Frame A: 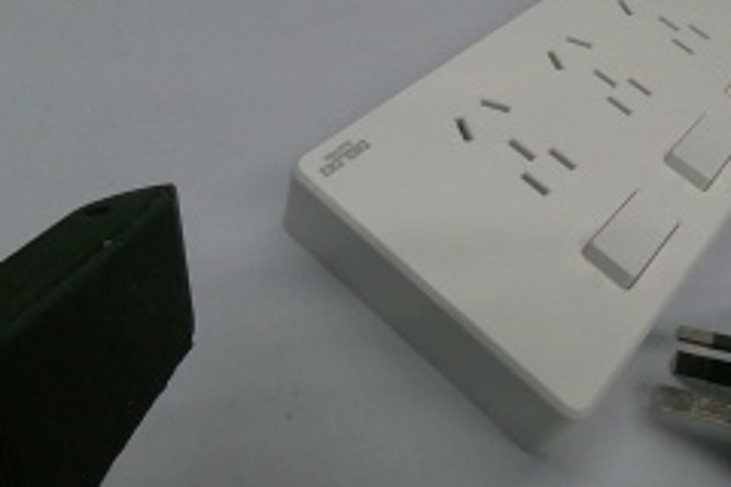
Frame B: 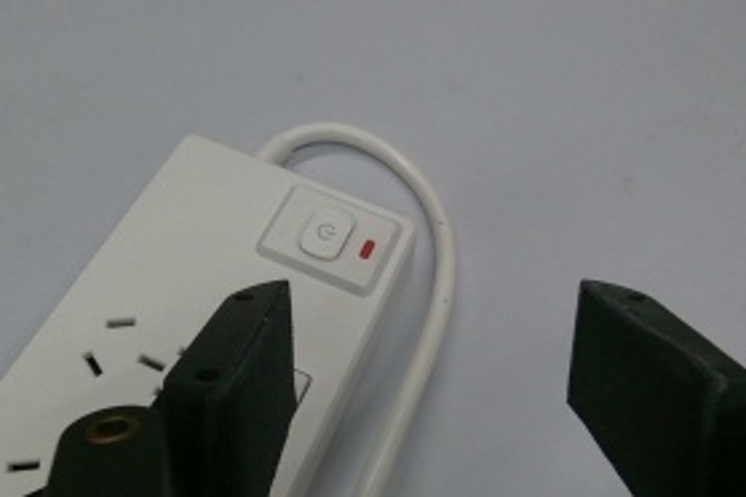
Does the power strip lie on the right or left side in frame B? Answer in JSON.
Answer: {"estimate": "left"}
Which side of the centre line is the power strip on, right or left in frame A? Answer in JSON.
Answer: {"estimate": "right"}
